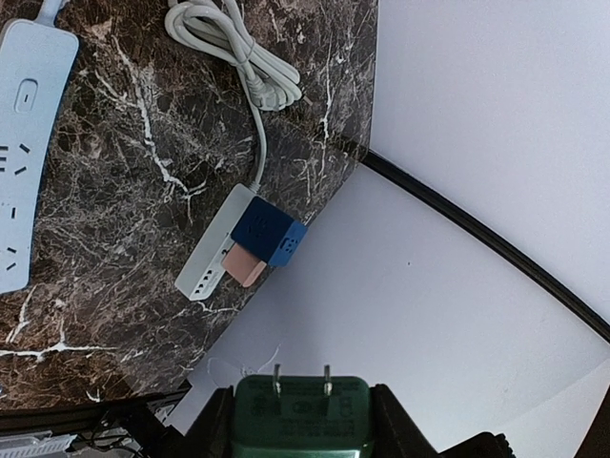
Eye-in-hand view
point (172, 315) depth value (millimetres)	442
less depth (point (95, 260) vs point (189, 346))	point (95, 260)
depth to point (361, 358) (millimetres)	682
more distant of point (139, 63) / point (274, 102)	point (274, 102)
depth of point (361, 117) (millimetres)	596
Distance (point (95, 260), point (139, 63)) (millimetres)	177
